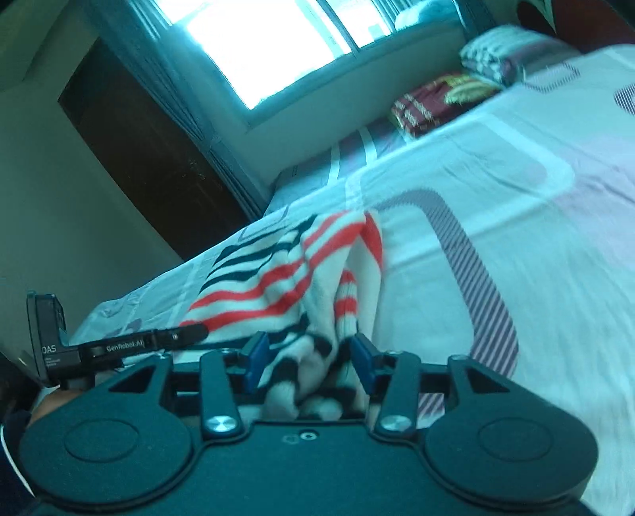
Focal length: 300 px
What is the Euclidean distance between the garment near <286, 278> and the dark door near <151, 158> in feet? Answer in a sentence.
Answer: A straight line from the garment near <286, 278> to the dark door near <151, 158> would be 7.0 ft long.
Not the pixel distance, the real one: how far is the spot at <87, 294> from the spot at <396, 64> in feet? Answer in a sentence.
Answer: From the spot at <87, 294> to the spot at <396, 64> it is 8.1 ft.
From this vantage point, how far off is the garment near <286, 278> in feet? Answer in a sentence.
Answer: In this image, the depth of the garment near <286, 278> is roughly 0.9 ft.
Say which is nearer to the lens: the dark door near <151, 158> or the spot at <87, 294>. Answer in a sentence.
Answer: Depth-wise, of the dark door near <151, 158> and the spot at <87, 294>, the nearer is the spot at <87, 294>.
how far between the spot at <164, 76> and the spot at <548, 397>
Use feet. Answer in a sentence.
Answer: The direct distance between the spot at <164, 76> and the spot at <548, 397> works out to 6.9 ft.
Estimate the distance from the camera to the spot at <137, 131>. Use feet. Answer in a sentence.
Answer: From the viewpoint of this photo, the spot at <137, 131> is 5.5 ft away.
In three-dimensional space, how far apart are the spot at <253, 57> and the spot at <243, 238> in feet? Answer in a sentence.
Answer: The spot at <253, 57> and the spot at <243, 238> sit about 5.6 ft from each other.
Say the depth of the spot at <253, 57>. Use feet. Answer in a sentence.
Answer: Measured from the camera, the spot at <253, 57> is 5.0 ft away.
